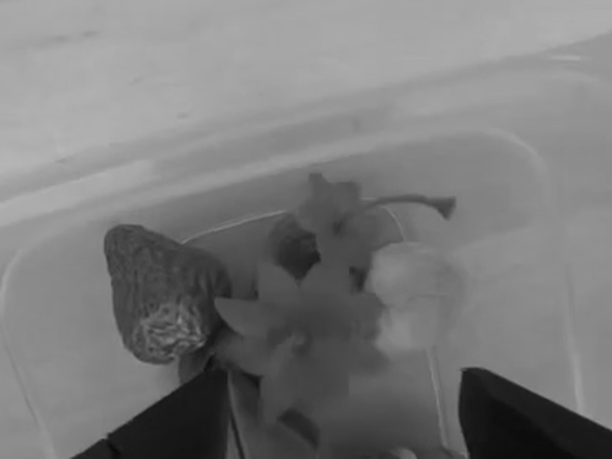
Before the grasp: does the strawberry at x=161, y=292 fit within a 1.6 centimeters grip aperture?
no
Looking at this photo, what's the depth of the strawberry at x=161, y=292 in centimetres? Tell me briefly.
Somewhere near 13.1 centimeters.
